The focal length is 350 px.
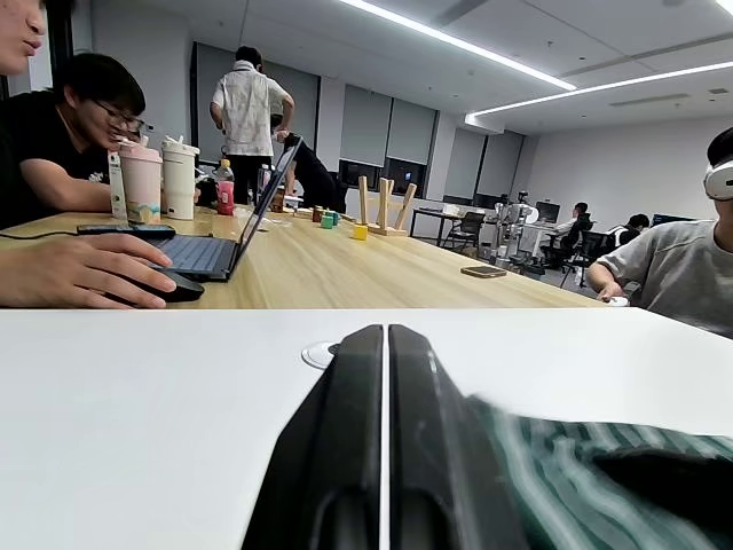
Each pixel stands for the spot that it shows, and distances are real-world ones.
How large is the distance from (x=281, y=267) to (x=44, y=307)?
12.14 inches

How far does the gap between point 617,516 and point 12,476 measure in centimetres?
28.8

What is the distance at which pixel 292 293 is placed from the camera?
46.0 cm

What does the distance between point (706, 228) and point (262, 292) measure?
1.137m

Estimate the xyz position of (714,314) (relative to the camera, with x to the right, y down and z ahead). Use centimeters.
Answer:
(87.8, 3.8, 89.2)

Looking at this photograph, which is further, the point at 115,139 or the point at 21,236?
the point at 115,139

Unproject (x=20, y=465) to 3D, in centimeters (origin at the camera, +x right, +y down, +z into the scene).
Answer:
(-16.3, 7.6, 15.5)

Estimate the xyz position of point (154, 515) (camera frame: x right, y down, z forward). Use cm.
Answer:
(-9.3, 9.0, 14.5)

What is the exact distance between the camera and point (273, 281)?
1.628ft

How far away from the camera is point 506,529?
0.162ft

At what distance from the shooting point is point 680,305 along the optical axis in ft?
3.063

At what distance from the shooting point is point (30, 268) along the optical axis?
0.293m

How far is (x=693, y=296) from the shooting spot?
0.918m

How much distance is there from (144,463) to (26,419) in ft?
0.247

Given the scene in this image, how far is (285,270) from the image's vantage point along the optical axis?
0.561 meters

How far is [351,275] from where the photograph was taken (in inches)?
23.00

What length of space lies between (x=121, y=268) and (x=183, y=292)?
0.061 meters

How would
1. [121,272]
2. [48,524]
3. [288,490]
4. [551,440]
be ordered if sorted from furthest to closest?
[121,272] > [551,440] > [48,524] > [288,490]

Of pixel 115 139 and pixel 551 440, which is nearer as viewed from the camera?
pixel 551 440

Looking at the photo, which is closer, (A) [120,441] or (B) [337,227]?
(A) [120,441]

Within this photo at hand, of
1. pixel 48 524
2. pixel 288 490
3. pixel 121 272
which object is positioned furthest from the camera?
pixel 121 272

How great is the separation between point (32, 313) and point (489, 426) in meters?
0.369

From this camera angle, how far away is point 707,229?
35.76 inches
